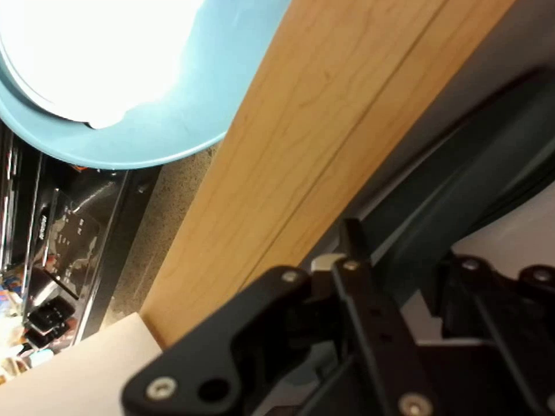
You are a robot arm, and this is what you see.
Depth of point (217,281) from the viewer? 9.4 in
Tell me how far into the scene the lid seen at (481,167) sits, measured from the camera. 5.4 in
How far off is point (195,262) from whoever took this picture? 9.7 in
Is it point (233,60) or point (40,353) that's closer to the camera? Point (233,60)
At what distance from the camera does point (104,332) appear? 11.1 in
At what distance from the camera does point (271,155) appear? 7.5 in
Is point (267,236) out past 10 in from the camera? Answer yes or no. No
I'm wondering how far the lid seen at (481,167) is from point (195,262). 6.5 in
